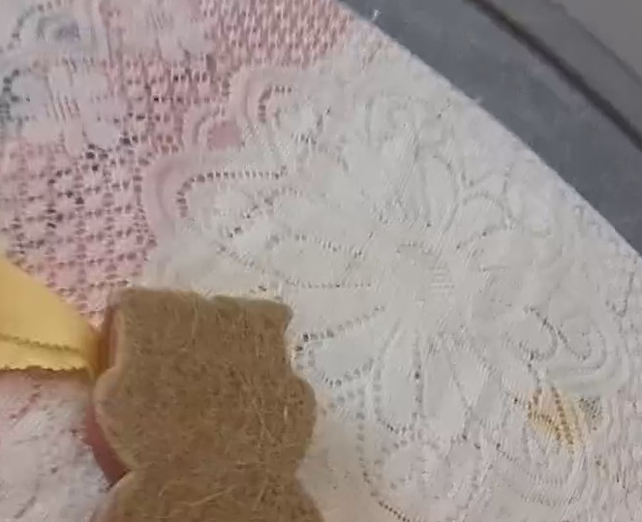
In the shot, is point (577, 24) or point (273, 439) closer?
point (273, 439)

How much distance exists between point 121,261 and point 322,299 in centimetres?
8.4

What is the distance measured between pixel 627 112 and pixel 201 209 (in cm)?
126.0

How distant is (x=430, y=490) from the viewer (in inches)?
11.05

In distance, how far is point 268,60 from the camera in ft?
1.194

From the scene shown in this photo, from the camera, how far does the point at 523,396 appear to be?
12.75 inches

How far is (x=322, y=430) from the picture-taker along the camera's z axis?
0.274 metres

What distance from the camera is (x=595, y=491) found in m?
0.319

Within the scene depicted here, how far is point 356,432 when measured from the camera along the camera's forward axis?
27.9 centimetres

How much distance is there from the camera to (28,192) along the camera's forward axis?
27.4cm

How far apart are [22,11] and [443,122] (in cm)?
22.5

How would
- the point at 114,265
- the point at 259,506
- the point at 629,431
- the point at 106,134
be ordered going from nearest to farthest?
the point at 259,506
the point at 114,265
the point at 106,134
the point at 629,431

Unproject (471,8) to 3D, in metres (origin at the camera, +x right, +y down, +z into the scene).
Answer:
(0.292, -0.471, 1.276)

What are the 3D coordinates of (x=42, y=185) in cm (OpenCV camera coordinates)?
(-11.1, -3.3, 27.8)

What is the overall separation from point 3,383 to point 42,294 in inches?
1.39

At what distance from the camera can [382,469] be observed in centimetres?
27.6

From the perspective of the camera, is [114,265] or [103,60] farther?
[103,60]

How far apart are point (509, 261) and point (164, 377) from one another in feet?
0.672

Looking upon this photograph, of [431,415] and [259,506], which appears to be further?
[431,415]

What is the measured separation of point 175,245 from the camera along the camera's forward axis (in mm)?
288

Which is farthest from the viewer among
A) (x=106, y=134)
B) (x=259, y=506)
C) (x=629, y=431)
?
(x=629, y=431)

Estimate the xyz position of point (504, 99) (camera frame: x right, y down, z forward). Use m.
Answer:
(0.311, -0.275, 1.171)

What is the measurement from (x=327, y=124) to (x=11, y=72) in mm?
151
